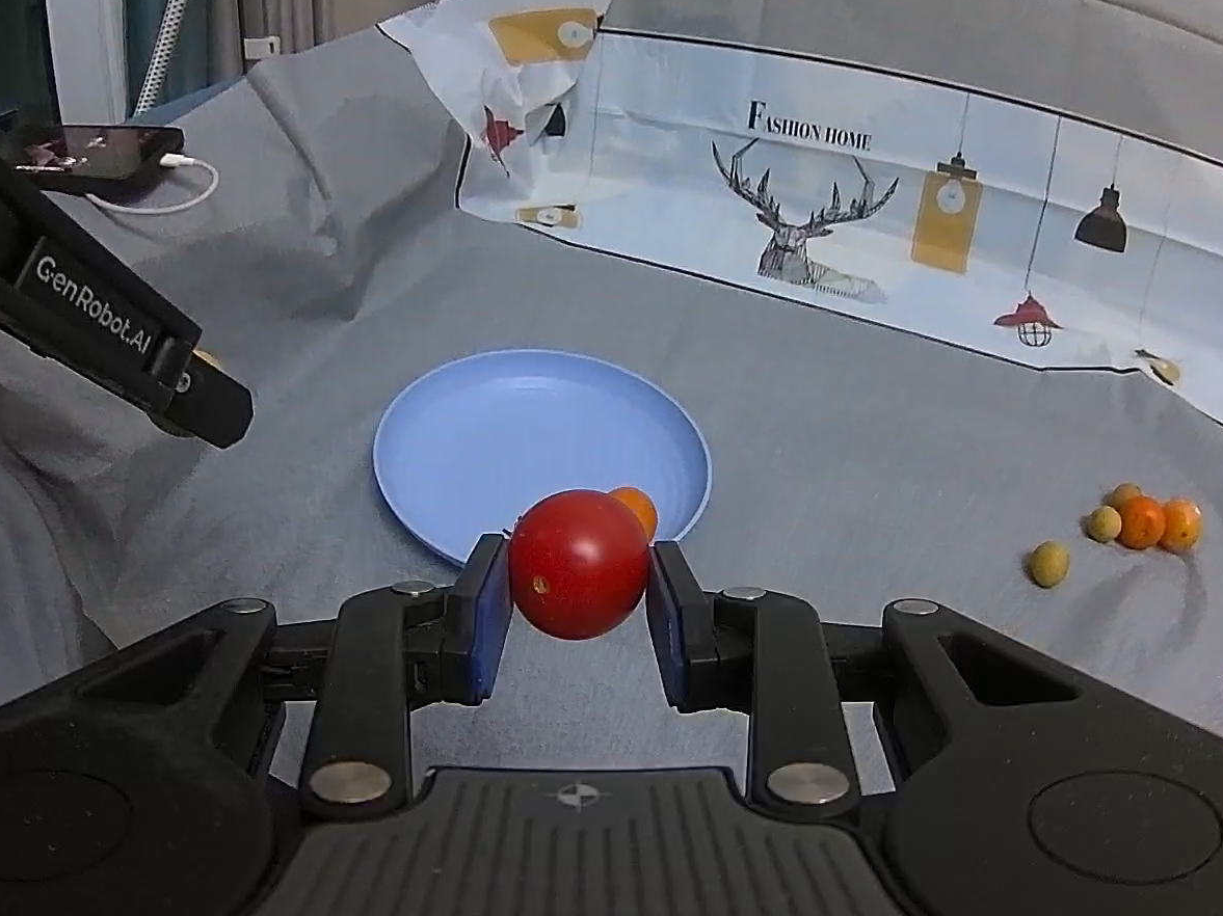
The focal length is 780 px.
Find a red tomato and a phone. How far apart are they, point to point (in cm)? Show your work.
Red tomato: at (579, 557), depth ≈ 12.8 cm
Phone: at (65, 158), depth ≈ 39.6 cm
Gap in the image plane ≈ 36.3 cm
Depth gap = 39.6 − 12.8 = 26.8 cm
Distance = √(gap in the image plane² + depth gap²) = √(36.3² + 26.8²) = 45.1 cm
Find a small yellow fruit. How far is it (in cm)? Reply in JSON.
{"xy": [1046, 566], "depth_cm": 39.9}
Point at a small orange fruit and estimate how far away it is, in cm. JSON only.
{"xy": [1139, 514], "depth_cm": 42.2}
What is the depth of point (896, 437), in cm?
51.1
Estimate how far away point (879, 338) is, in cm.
61.5
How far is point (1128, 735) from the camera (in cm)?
5.4
